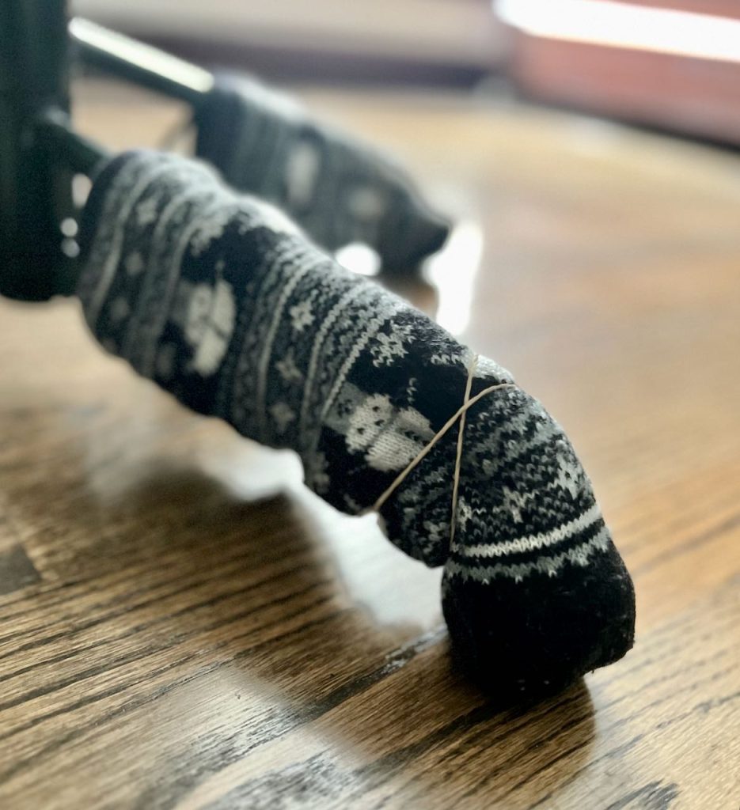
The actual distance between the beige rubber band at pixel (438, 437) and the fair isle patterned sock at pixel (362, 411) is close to 3 centimeters.
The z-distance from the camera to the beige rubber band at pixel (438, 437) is 42 centimeters.
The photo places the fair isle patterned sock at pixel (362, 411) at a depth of 44 centimeters.
